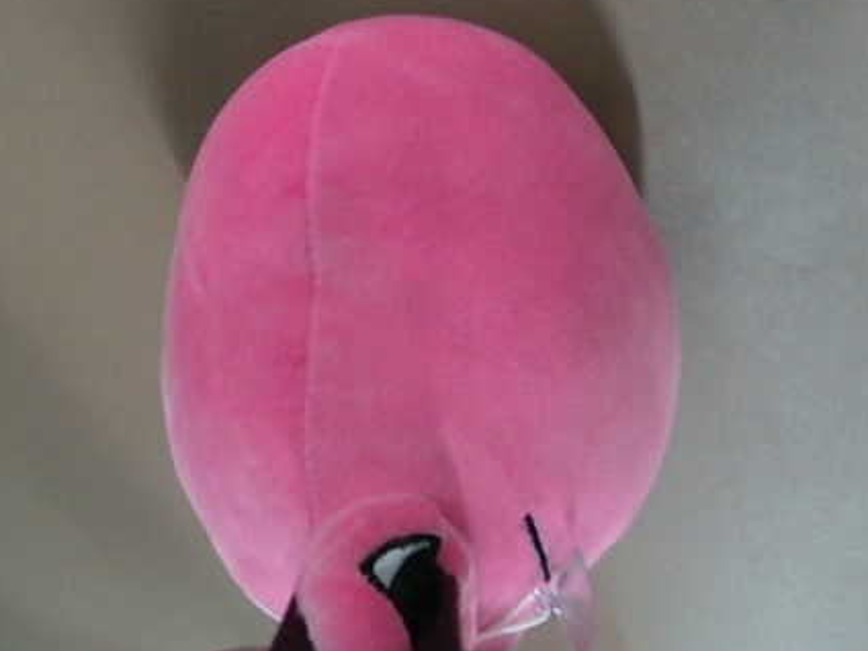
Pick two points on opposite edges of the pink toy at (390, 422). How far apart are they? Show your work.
Actual size ≈ 12.5 cm
Endpoints: (187, 490), (677, 328)
Size in pixels = √((677 − 187)² + (490 − 328)²) = 516 px
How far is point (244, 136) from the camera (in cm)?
17.6
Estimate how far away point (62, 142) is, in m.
0.276
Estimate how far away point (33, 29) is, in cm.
24.8
